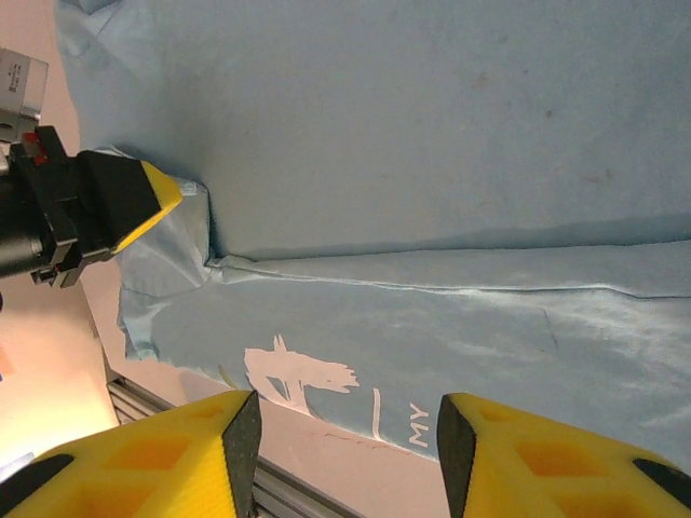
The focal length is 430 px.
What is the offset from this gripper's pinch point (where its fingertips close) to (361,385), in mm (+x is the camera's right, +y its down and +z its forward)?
(10, 50, 187)

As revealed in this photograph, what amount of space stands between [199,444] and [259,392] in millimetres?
324

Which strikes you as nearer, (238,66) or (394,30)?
(394,30)

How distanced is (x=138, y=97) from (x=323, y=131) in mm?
217

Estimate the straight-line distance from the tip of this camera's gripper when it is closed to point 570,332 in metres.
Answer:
0.128

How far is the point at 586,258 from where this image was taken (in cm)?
16.6

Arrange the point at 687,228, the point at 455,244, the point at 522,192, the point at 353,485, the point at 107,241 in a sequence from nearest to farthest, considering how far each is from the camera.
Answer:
the point at 687,228, the point at 522,192, the point at 455,244, the point at 107,241, the point at 353,485

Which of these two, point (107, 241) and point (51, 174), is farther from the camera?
point (107, 241)

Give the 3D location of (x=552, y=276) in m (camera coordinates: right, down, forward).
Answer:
(0.088, 0.007, 0.177)

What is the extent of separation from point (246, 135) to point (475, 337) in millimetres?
191

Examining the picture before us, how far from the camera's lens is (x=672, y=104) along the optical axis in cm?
13.6

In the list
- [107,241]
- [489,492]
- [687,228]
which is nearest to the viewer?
[489,492]

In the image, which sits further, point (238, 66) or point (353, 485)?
point (353, 485)

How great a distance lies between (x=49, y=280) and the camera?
0.260 metres

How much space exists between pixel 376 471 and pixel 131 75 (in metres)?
0.375

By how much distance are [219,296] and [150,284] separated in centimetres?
13.2

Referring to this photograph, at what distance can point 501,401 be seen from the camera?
212 mm

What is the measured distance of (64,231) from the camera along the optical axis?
0.216m

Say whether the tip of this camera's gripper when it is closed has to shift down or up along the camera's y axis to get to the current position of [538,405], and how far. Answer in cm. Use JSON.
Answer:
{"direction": "down", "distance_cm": 3.5}

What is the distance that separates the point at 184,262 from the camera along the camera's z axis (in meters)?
0.390

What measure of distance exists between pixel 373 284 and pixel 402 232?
0.131 ft

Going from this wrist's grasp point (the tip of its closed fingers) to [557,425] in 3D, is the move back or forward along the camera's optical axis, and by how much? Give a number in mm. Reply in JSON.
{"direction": "back", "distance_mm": 21}

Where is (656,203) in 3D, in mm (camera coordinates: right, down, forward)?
(109, -19, 146)

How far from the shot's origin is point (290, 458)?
0.378 metres

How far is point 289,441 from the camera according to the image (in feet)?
1.210

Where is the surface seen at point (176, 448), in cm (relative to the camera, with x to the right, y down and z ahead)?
(-2.8, 3.2, 7.1)

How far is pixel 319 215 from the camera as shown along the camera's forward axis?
25.8 cm
